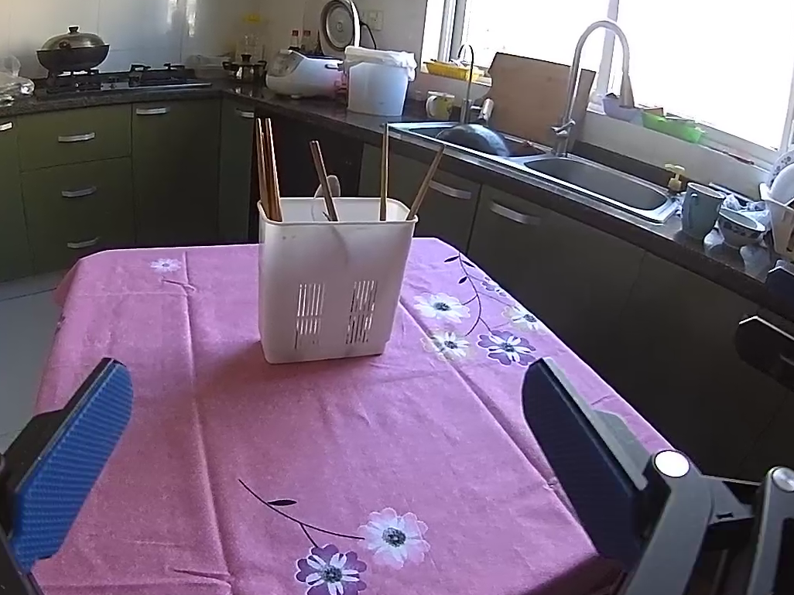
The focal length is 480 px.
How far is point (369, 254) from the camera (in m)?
0.442
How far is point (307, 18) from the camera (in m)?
2.158
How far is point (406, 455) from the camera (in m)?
0.372
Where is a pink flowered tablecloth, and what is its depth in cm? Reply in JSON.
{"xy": [330, 469], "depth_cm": 35.4}
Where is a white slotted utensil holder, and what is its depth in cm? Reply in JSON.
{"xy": [334, 279], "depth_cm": 44.4}
